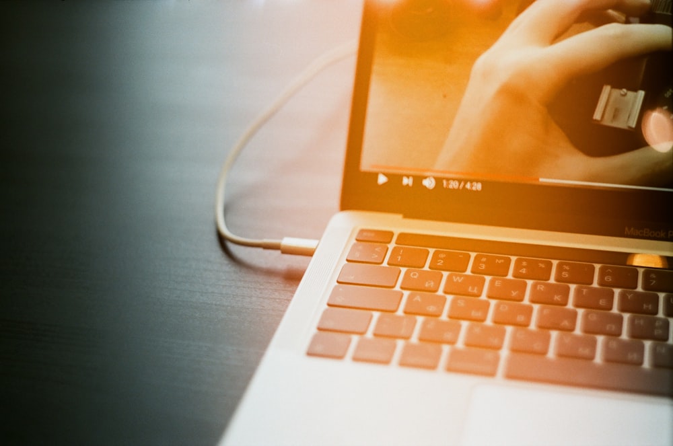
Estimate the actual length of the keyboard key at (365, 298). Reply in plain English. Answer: I'd guess 30 millimeters.
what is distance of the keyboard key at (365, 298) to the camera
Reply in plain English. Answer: Its depth is about 364 millimeters.
